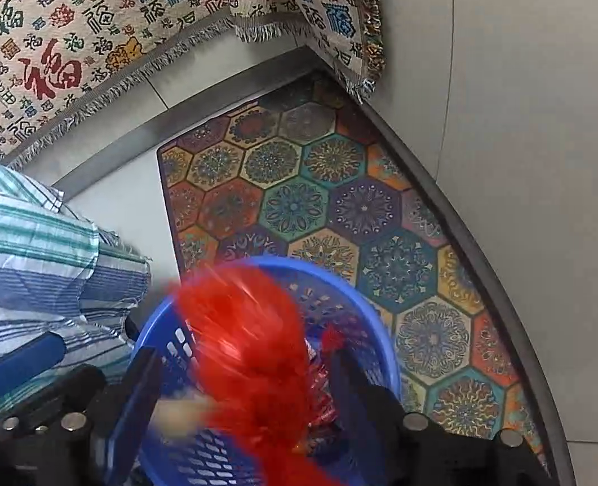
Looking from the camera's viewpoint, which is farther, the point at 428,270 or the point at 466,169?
the point at 428,270

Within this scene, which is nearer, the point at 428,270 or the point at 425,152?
the point at 425,152

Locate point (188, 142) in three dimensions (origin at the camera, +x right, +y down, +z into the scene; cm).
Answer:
(-25.8, -24.5, 77.8)

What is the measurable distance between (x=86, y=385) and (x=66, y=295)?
0.284m

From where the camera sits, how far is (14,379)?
4.89 inches

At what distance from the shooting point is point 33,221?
278mm

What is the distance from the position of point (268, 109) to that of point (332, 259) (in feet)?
1.335

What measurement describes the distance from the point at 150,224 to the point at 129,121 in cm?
24.4

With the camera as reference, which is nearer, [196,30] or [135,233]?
[196,30]

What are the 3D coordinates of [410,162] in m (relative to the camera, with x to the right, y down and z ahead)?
(0.207, -0.146, 0.603)

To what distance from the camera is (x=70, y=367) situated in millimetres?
259

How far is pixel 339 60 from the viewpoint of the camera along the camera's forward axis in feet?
1.540

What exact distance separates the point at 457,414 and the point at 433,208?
1.115 ft

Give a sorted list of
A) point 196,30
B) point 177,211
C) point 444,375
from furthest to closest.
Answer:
point 177,211 → point 196,30 → point 444,375

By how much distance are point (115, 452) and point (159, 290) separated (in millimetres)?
600

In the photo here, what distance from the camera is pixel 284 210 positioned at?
63.7cm

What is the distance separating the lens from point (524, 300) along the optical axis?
0.352 meters

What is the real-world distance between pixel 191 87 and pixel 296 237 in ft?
1.342

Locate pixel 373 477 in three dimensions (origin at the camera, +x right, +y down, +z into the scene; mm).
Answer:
(20, 54, 67)

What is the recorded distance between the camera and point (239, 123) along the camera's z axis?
2.511 feet

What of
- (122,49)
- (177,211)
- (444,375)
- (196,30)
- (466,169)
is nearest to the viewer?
(466,169)

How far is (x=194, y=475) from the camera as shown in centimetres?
28.5

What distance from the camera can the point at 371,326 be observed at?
27.0cm
